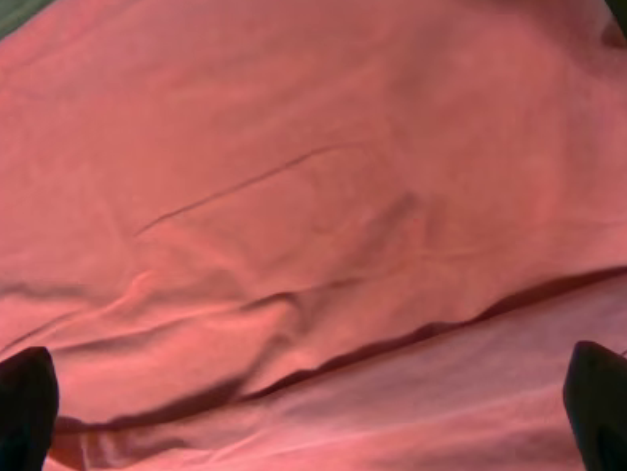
(1) What's the distance between the gripper's fingertips and the red fabric @ (316, 152)? I need it in centimetres. Return JSON.
Solution: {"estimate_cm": 16.3}
